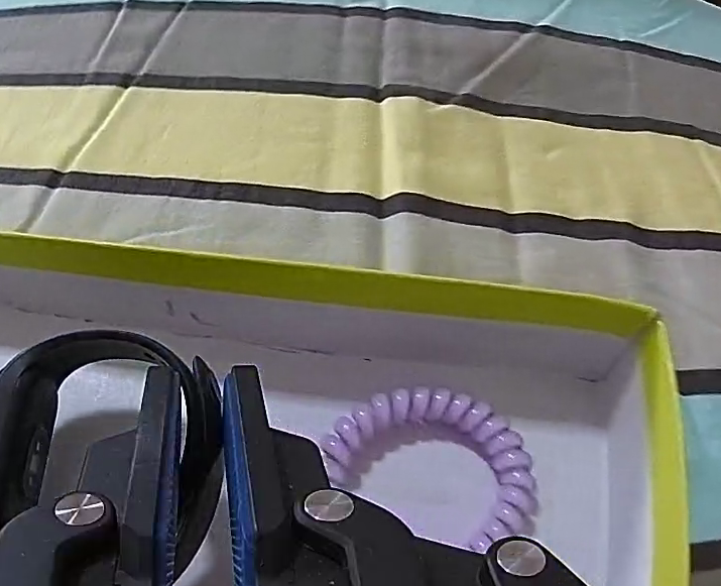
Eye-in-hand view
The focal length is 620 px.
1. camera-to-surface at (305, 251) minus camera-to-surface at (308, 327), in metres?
0.030
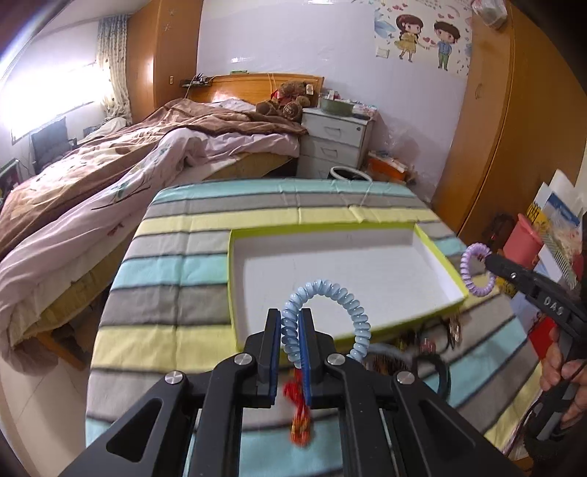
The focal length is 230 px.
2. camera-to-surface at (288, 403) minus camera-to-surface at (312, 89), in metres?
-1.116
